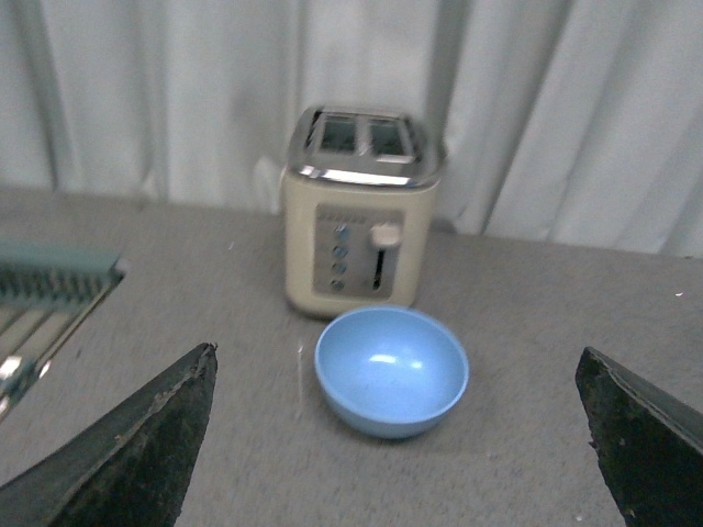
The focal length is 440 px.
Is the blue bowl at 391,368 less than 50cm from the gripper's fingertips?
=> yes
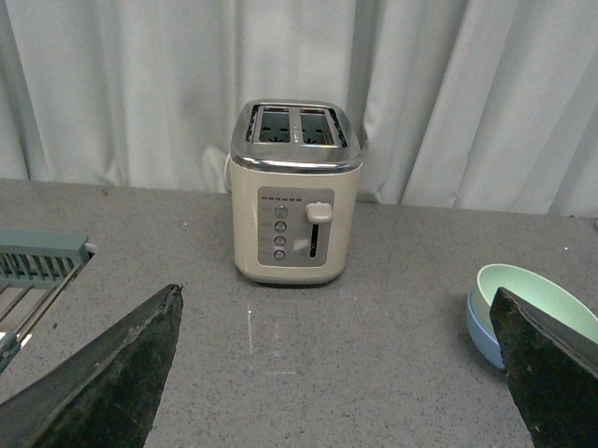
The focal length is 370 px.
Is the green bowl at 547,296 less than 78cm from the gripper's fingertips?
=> yes
